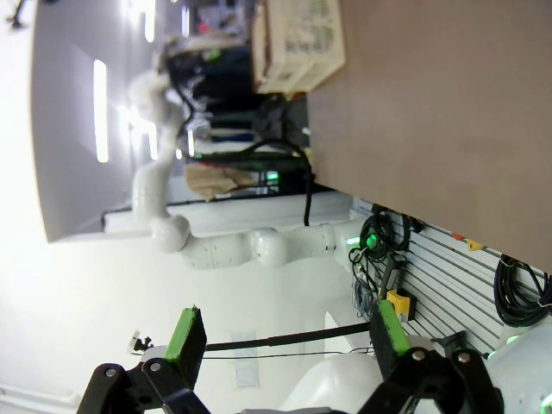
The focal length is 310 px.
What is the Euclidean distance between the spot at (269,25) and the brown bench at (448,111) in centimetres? 50 centimetres
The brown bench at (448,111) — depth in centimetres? 40 centimetres
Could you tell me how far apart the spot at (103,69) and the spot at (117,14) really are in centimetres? 63 centimetres
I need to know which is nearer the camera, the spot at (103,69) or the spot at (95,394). the spot at (95,394)
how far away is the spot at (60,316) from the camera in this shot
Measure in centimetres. 188 centimetres
